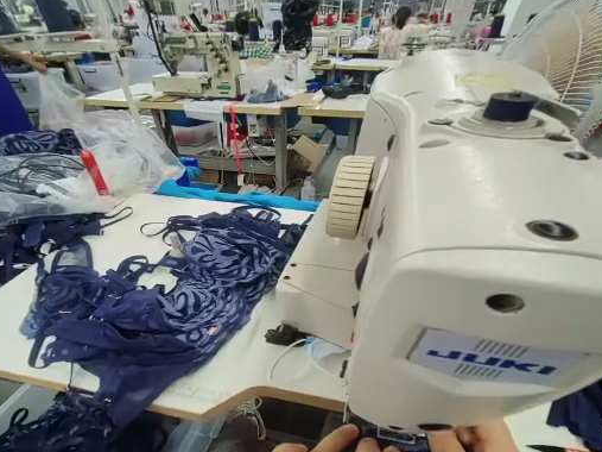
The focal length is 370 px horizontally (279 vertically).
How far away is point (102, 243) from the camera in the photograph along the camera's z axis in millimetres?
705

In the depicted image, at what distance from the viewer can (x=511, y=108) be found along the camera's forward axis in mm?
199

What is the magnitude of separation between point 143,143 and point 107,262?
1.829 ft

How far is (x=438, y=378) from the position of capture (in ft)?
0.44

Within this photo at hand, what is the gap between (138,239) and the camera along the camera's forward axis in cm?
71.1

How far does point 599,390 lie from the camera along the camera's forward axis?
0.42m

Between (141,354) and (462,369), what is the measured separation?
376 millimetres

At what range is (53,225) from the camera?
694 mm

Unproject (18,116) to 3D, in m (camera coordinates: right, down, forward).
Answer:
(-0.839, -0.414, 1.183)

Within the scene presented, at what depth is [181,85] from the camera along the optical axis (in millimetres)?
2154

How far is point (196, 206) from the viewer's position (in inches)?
32.12

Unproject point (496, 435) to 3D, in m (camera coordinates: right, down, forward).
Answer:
(0.135, 0.189, 0.231)

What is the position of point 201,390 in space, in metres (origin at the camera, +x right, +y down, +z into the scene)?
(-0.120, 0.261, 0.402)

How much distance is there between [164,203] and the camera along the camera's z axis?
2.688 ft
